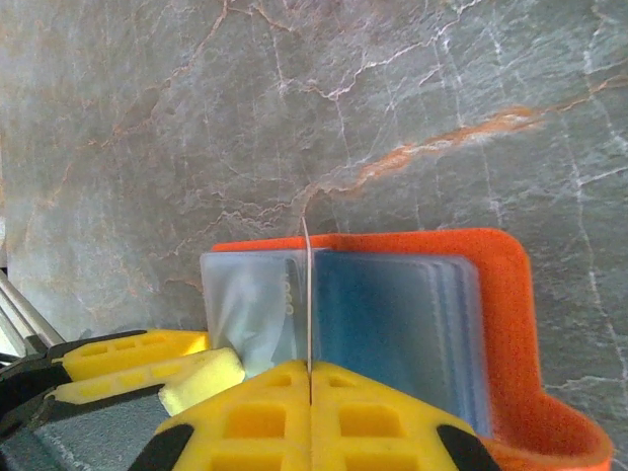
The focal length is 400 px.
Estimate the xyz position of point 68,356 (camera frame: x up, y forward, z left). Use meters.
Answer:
(-0.050, 0.163, 0.102)

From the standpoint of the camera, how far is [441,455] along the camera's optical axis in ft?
0.185

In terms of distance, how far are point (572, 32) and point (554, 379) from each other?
80mm

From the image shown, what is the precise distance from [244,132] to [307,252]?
0.206 feet

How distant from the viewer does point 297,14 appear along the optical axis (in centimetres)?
14.0

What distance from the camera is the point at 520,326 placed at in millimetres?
96

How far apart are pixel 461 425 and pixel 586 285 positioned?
0.050m

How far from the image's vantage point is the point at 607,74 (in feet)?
0.274

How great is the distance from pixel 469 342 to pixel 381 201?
0.048m

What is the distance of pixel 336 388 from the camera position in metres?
0.076

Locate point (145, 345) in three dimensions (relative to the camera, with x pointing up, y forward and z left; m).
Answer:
(-0.048, 0.172, 0.073)

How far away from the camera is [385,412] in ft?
0.232

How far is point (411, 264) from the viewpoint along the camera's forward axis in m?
0.106

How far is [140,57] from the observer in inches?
8.66

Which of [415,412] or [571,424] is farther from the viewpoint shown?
[571,424]

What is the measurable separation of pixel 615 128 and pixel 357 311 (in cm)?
7.9

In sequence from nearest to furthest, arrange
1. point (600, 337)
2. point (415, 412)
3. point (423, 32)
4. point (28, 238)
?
point (415, 412)
point (600, 337)
point (423, 32)
point (28, 238)

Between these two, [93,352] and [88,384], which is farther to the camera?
[93,352]

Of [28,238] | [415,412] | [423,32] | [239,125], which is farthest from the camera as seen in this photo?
[28,238]

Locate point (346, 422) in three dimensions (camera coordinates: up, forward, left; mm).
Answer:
(-34, 72, -6)

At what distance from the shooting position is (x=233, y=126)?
169mm

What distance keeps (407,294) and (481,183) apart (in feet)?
0.115

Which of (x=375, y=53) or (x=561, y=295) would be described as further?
(x=375, y=53)
